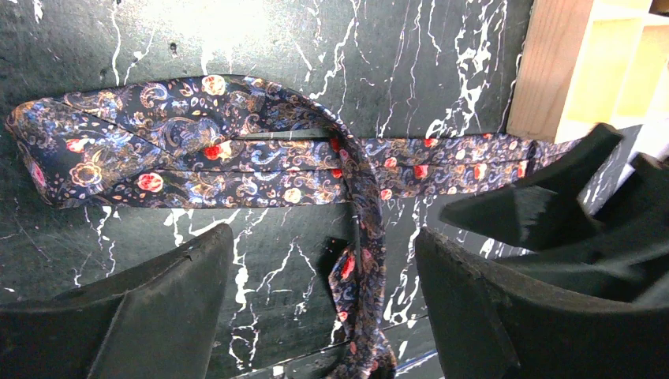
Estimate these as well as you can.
(1) how far is the hand from the patterned fabric @ (136, 145) at the finger tips
Give it in centimeters. No need to be exact. Digits only.
Solution: 9
